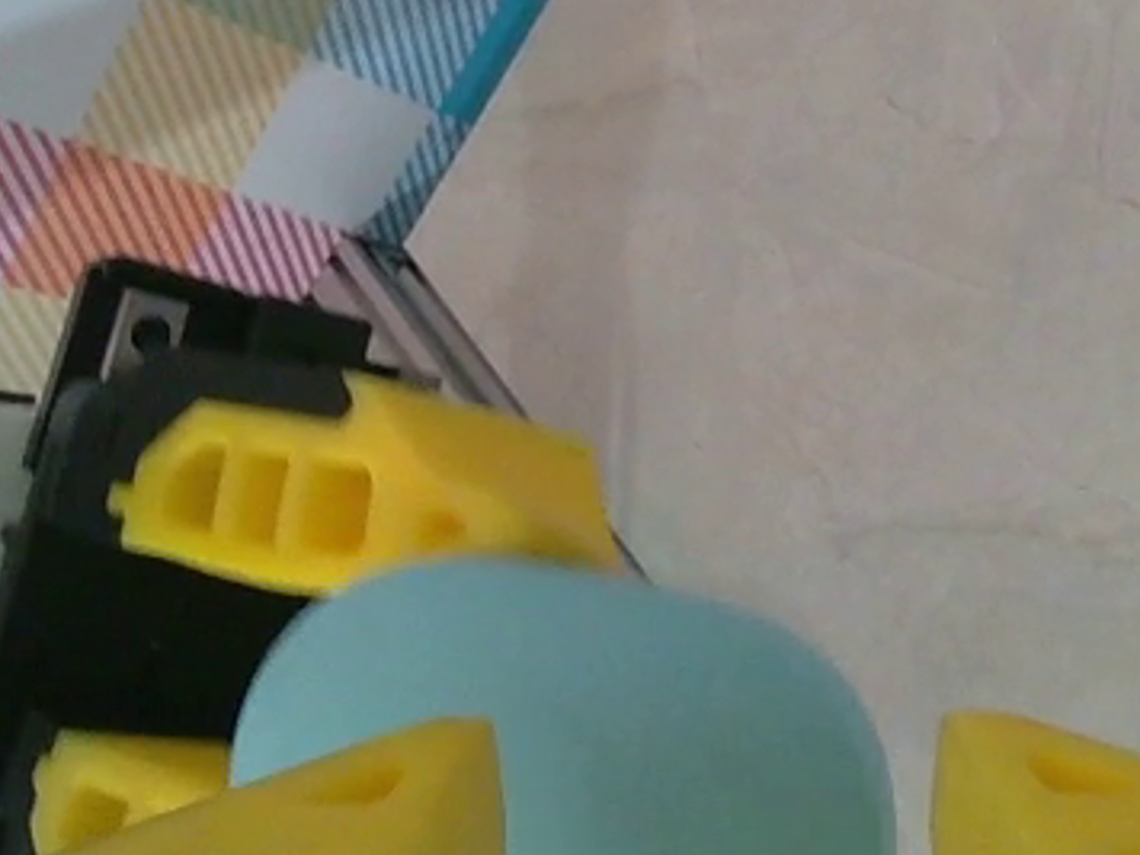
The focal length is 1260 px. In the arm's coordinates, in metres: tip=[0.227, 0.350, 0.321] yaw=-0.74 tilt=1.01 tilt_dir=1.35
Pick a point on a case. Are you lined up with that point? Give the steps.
Case: pixel (616, 818)
Going straight down, the gripper lands at: (873, 780)
Error right in the picture ≈ -0.014 m
Error up in the picture ≈ -0.003 m
Picture right, in the arm's axes = (cos(yaw), sin(yaw)) = (cos(-0.74), sin(-0.74)) = (0.738, -0.674)
Picture up, in the arm's axes = (-sin(yaw), cos(yaw)) = (0.674, 0.738)
Move = error right * picture right + error up * picture up = -0.014 * (0.738, -0.674) + (-0.003) * (0.674, 0.738) = (-0.012, 0.007) m
Target = tip + move = (0.227, 0.350) + (-0.012, 0.007) = (0.215, 0.357) m
Distance to move = sqrt((-0.012)^2 + 0.007^2) = 0.014 m
Lined up (within 0.02 m)? 0.014 < 0.02, so yes
